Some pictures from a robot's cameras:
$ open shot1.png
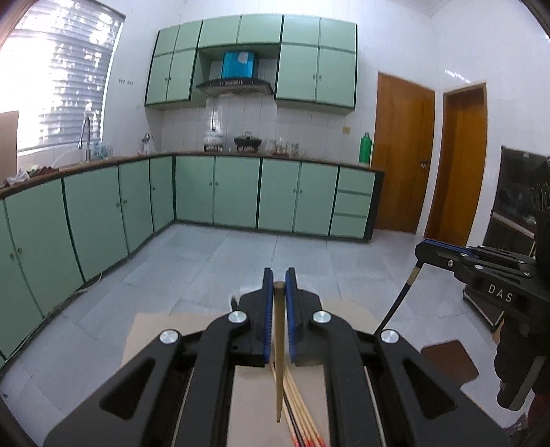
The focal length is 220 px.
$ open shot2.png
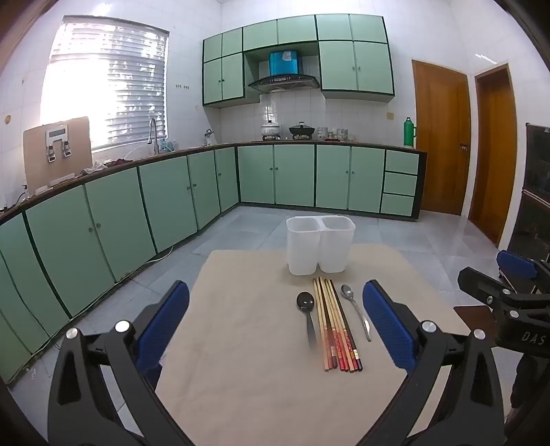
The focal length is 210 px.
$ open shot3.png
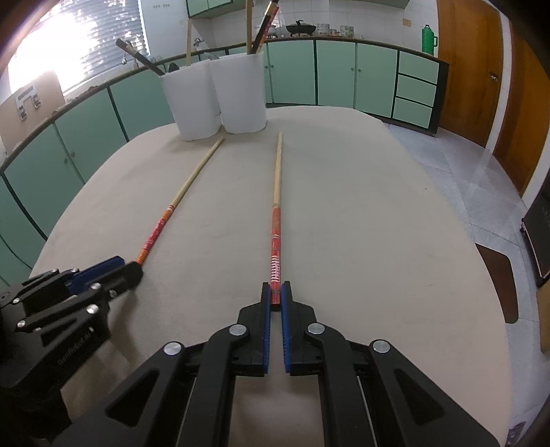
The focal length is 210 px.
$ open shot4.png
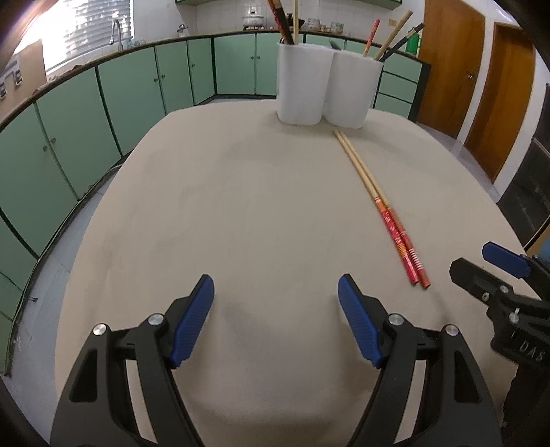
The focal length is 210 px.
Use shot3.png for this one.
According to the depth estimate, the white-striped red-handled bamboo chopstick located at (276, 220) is 0.16 meters from the camera.
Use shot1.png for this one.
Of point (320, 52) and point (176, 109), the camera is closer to point (320, 52).
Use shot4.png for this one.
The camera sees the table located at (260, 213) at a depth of 0.17 meters.
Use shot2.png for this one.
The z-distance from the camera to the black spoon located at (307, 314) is 0.37 meters.
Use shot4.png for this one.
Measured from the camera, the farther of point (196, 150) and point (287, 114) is point (287, 114).
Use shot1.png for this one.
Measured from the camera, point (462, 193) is 1.90 meters away.
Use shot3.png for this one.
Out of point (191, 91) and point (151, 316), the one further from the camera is point (191, 91).
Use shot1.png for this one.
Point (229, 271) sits 1.54 meters from the camera.
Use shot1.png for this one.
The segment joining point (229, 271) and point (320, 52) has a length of 2.19 meters.
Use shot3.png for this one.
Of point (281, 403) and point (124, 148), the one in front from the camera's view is point (281, 403).
